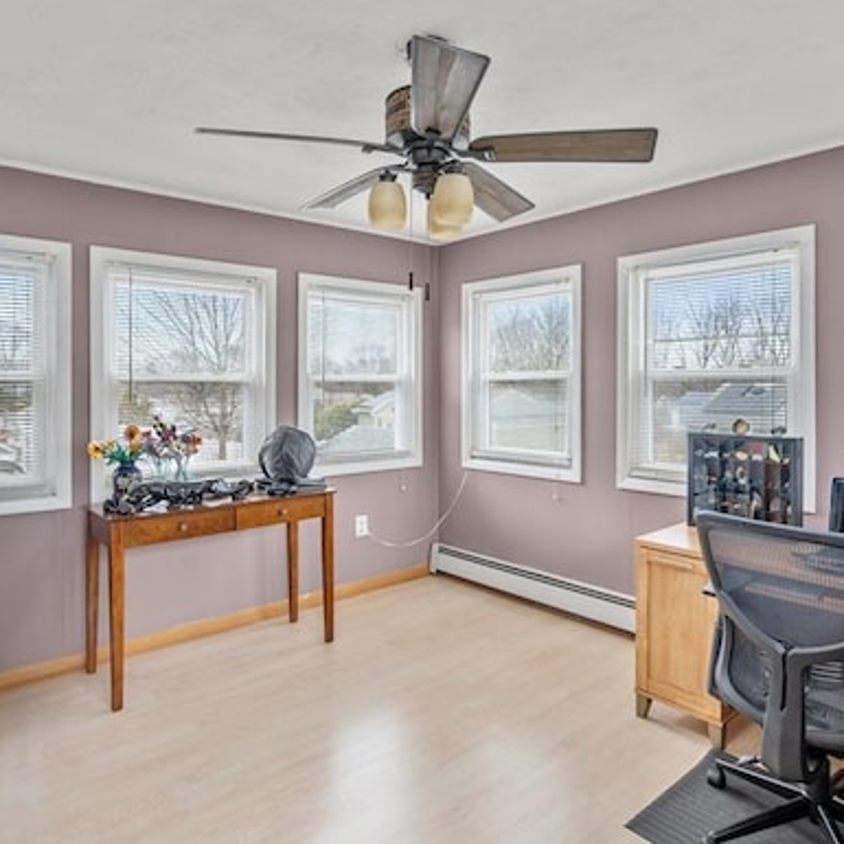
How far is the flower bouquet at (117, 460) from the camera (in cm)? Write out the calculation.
Edges: (91, 441), (121, 497)
Physical size ≈ 29.9 cm
Apparent size = sqrt((121 - 91)^2 + (497 - 441)^2) = 64 px
Focal length ≈ 660 px
Depth = focal length * physical size / apparent size = 660 * 29.9 / 64 = 308.3 cm
